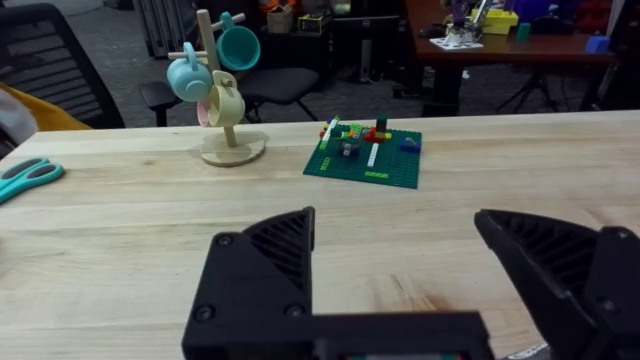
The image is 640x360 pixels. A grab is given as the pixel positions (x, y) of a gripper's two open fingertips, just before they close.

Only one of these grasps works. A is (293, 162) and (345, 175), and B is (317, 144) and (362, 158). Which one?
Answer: B

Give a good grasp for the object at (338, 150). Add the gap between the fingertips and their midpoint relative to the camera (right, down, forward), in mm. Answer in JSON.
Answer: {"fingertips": [[316, 142], [363, 155]], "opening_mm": 80, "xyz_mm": [33, -53, 541]}

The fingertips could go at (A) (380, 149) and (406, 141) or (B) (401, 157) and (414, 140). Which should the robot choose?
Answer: B

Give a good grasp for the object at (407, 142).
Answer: [[391, 148], [427, 149]]

